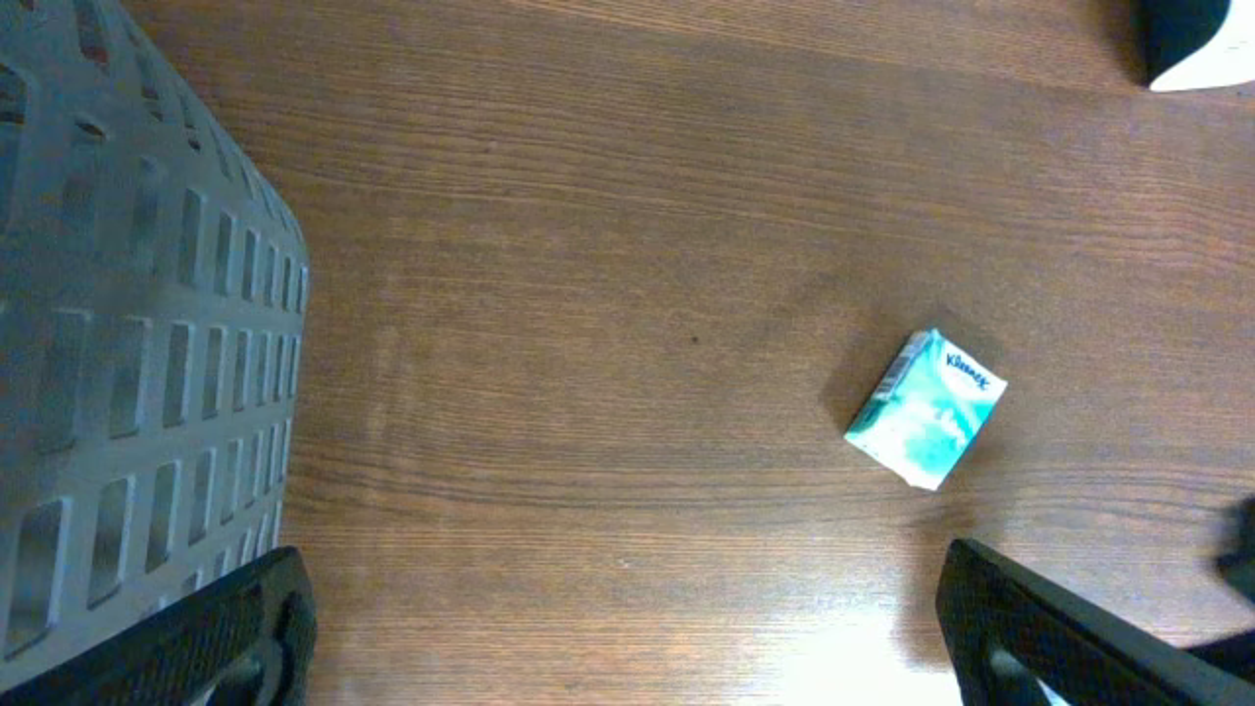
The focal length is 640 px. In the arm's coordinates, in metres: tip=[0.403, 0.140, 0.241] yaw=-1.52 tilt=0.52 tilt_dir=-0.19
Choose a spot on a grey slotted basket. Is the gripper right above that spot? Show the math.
Grey slotted basket: pixel (153, 263)
Going straight down, the gripper lands at: (564, 437)
Gap right in the image: about -0.104 m
Gap up in the image: about 0.056 m
Image right, in the arm's axes = (cos(yaw), sin(yaw)) = (cos(-1.52), sin(-1.52)) = (0.051, -0.999)
Image up, in the arm's axes = (-sin(yaw), cos(yaw)) = (0.999, 0.051)
Move = gap right * image right + gap up * image up = -0.104 * (0.051, -0.999) + 0.056 * (0.999, 0.051) = (0.051, 0.107) m
Target = tip + move = (0.403, 0.140) + (0.051, 0.107) = (0.454, 0.247) m
Length of the move = sqrt(0.051^2 + 0.107^2) = 0.119 m
Lined up (within 0.02 m)? 0.119 >= 0.02, so no
